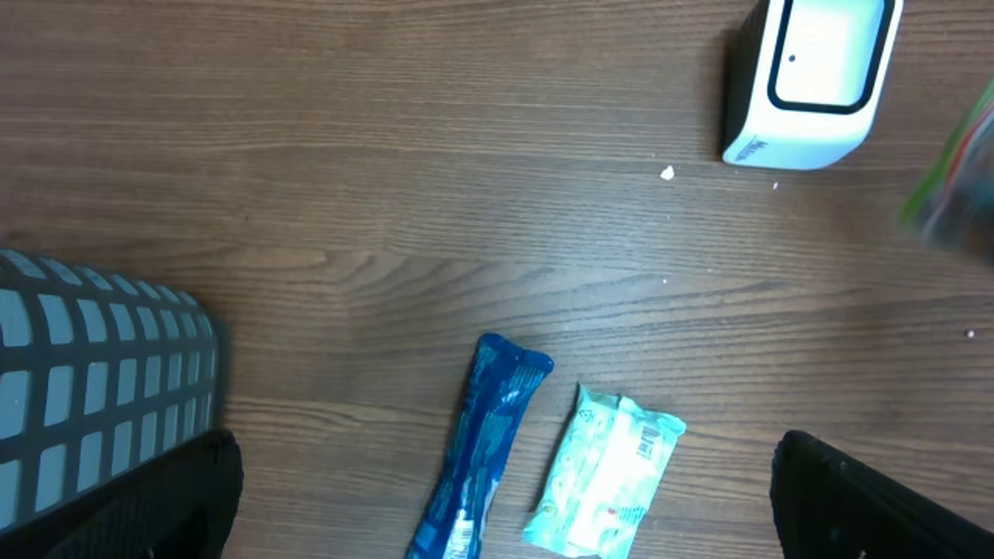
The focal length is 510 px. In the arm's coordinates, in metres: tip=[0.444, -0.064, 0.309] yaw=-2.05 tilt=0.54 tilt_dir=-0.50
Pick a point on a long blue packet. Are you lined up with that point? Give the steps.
Long blue packet: at (513, 370)
Where the gripper would land: (492, 358)
Gap right in the image ≈ 0.015 m
Gap up in the image ≈ -0.008 m
Image right, in the arm's axes = (cos(yaw), sin(yaw)) = (cos(-2.05), sin(-2.05)) = (-0.461, -0.887)
Image up, in the arm's axes = (-sin(yaw), cos(yaw)) = (0.887, -0.461)
Move = gap right × image right + gap up × image up = 0.015 × (-0.461, -0.887) + (-0.008) × (0.887, -0.461) = (-0.014, -0.010) m
New position = tip + move = (0.444, -0.064) + (-0.014, -0.010) = (0.430, -0.074) m
Distance to move = √((-0.014)² + (-0.010)²) = 0.017 m
Lined up (within 0.02 m)? 0.017 < 0.02, so yes
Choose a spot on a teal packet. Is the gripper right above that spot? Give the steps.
Teal packet: at (618, 441)
Where the gripper would land: (492, 358)
Gap right in the image ≈ 0.093 m
Gap up in the image ≈ -0.060 m
Image right, in the arm's axes = (cos(yaw), sin(yaw)) = (cos(-2.05), sin(-2.05)) = (-0.461, -0.887)
Image up, in the arm's axes = (-sin(yaw), cos(yaw)) = (0.887, -0.461)
Move = gap right × image right + gap up × image up = 0.093 × (-0.461, -0.887) + (-0.060) × (0.887, -0.461) = (-0.096, -0.055) m
New position = tip + move = (0.444, -0.064) + (-0.096, -0.055) = (0.348, -0.119) m
Distance to move = √((-0.096)² + (-0.055)²) = 0.111 m
Lined up (within 0.02 m)? 0.111 ≥ 0.02, so no
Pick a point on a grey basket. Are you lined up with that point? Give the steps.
Grey basket: at (112, 342)
Where the gripper would land: (492, 358)
Gap right in the image ≈ -0.193 m
Gap up in the image ≈ 0.014 m
Image right, in the arm's axes = (cos(yaw), sin(yaw)) = (cos(-2.05), sin(-2.05)) = (-0.461, -0.887)
Image up, in the arm's axes = (-sin(yaw), cos(yaw)) = (0.887, -0.461)
Move = gap right × image right + gap up × image up = -0.193 × (-0.461, -0.887) + 0.014 × (0.887, -0.461) = (0.101, 0.165) m
New position = tip + move = (0.444, -0.064) + (0.101, 0.165) = (0.545, 0.101) m
Distance to move = √(0.101² + 0.165²) = 0.193 m
Lined up (within 0.02 m)? 0.193 ≥ 0.02, so no
